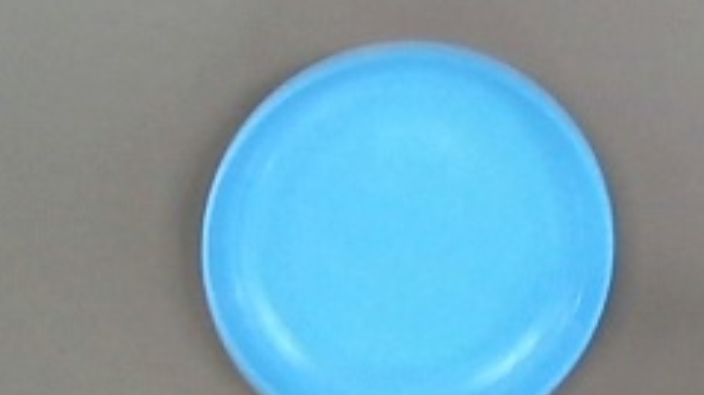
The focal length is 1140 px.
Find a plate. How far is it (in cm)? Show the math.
Location: (407, 222)
Edges: (204, 246), (614, 246)
Size in the image = 614 − 204 = 410 px
Physical size ≈ 19.6 cm
Distance from the camera = focal length × physical size ÷ size in the image = 1140 × 19.6 ÷ 410 = 54.5 cm
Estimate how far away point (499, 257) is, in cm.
56.5
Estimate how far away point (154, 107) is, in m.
0.548
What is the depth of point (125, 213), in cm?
55.6
